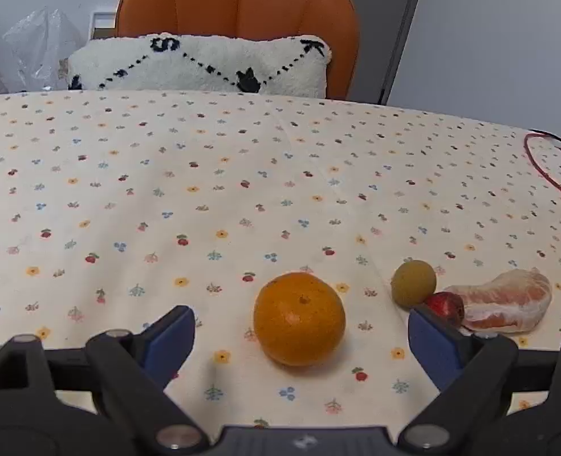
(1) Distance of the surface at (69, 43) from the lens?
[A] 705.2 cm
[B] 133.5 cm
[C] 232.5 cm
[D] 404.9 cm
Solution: B
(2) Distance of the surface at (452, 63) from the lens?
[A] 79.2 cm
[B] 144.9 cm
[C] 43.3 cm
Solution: B
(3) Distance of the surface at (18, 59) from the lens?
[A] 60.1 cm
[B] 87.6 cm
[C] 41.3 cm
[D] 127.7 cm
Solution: D
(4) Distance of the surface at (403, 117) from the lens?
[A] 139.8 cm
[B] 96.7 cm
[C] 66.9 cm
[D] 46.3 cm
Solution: D
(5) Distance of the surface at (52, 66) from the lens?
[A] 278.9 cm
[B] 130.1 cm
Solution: B
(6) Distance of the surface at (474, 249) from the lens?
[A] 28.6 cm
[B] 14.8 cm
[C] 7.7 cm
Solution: A
